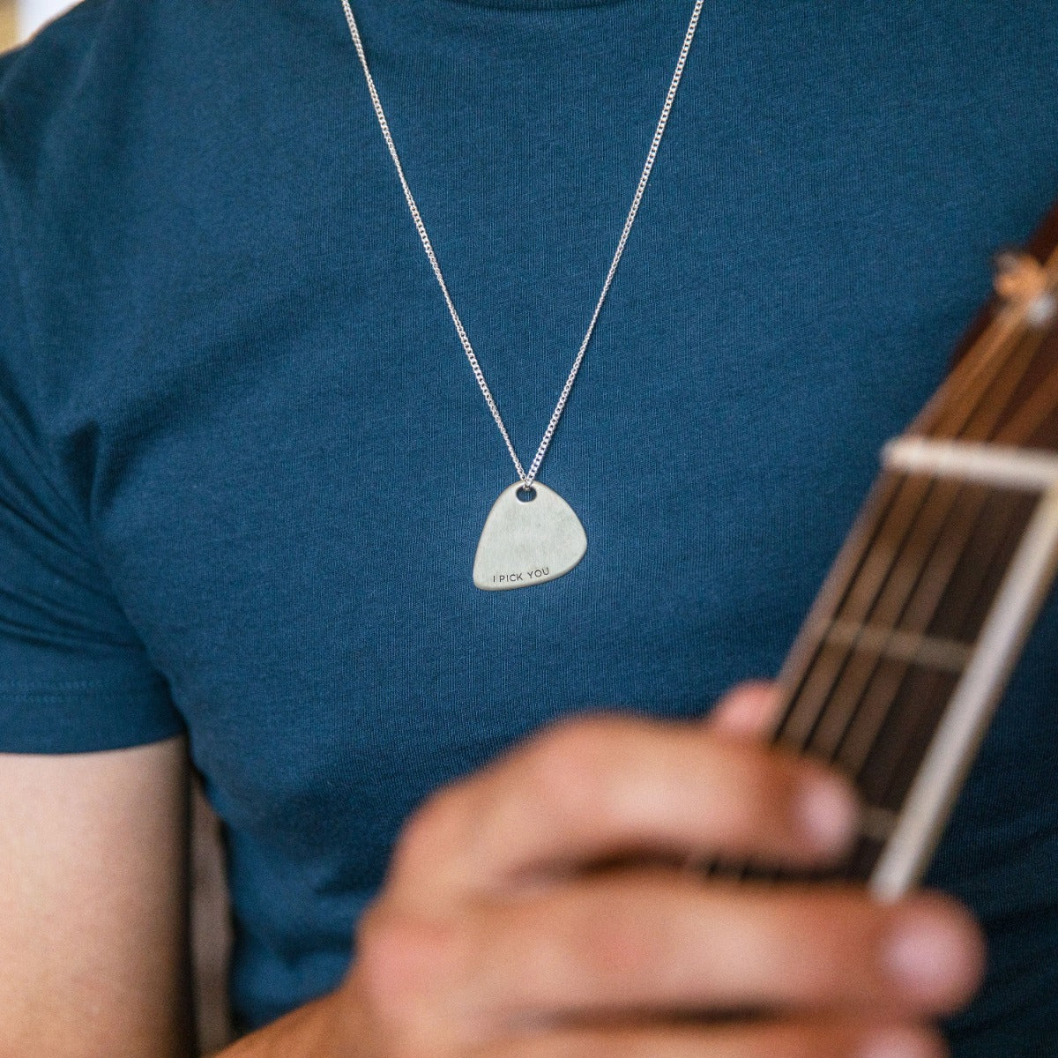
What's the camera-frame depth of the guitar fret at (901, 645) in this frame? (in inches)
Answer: 16.8 inches.
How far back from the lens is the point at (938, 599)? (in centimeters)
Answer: Estimated at 42.7 centimeters.
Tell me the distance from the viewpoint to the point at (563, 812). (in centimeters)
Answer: I'd say 38.8 centimeters.
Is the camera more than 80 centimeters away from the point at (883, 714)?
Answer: no
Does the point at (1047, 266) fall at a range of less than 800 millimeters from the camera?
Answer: yes
